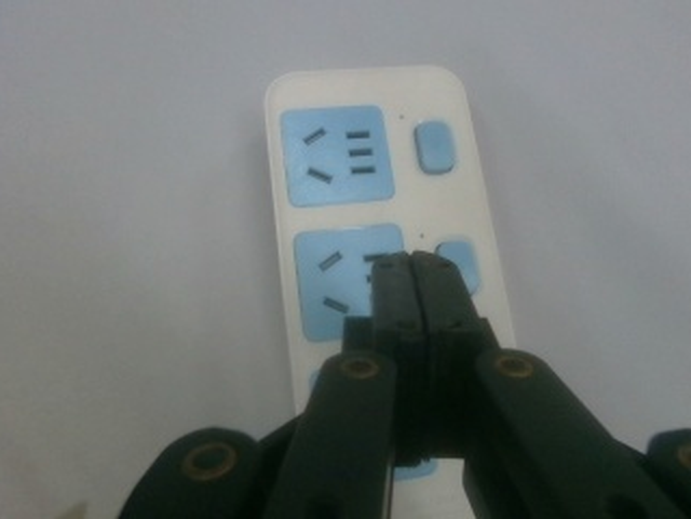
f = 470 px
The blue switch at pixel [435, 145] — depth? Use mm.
160
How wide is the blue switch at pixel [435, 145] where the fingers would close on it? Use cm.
1.3
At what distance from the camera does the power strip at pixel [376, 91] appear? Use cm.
16.4
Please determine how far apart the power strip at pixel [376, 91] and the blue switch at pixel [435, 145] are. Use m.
0.029
